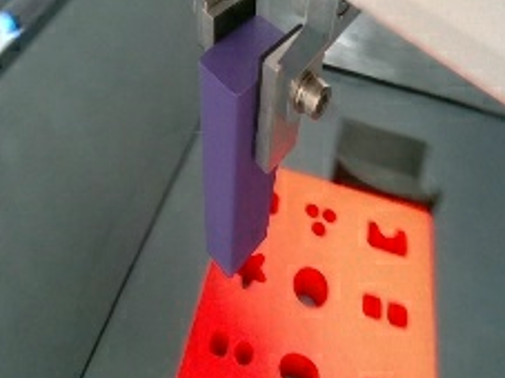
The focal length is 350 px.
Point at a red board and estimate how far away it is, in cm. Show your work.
Position in the image: (319, 354)
Opposite edges: (203, 293), (435, 359)
Apparent size = √((435 - 203)² + (359 - 293)²) = 241 px
Real size ≈ 22.6 cm
Depth = focal length × real size / apparent size = 350 × 22.6 / 241 = 32.8 cm
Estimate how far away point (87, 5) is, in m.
0.435
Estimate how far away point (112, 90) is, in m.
0.442
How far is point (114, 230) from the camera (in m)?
0.418
